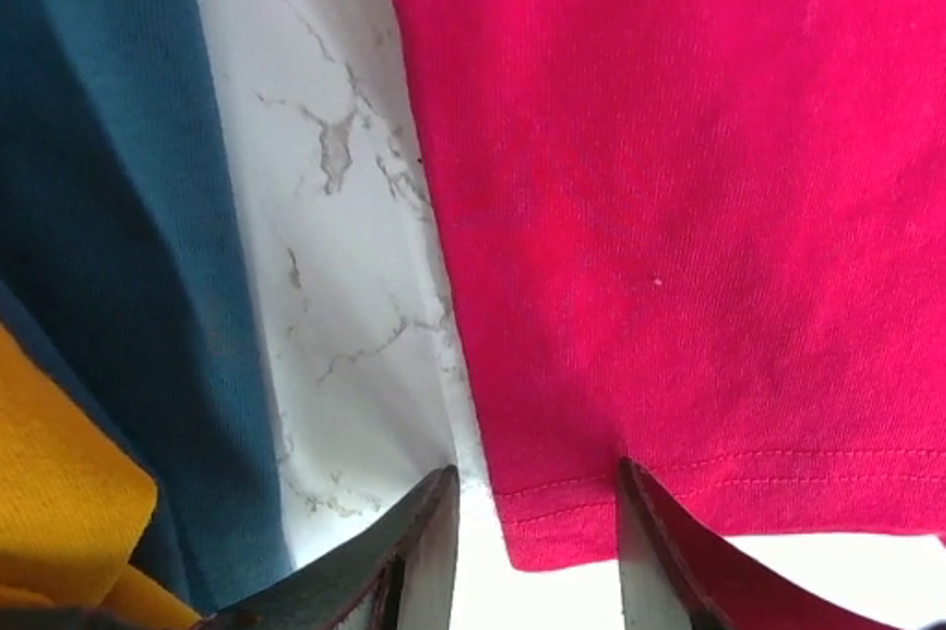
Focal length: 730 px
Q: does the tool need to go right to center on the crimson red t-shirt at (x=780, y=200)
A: Yes
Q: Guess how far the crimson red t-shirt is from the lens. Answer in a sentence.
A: It's roughly 12.2 centimetres from the lens.
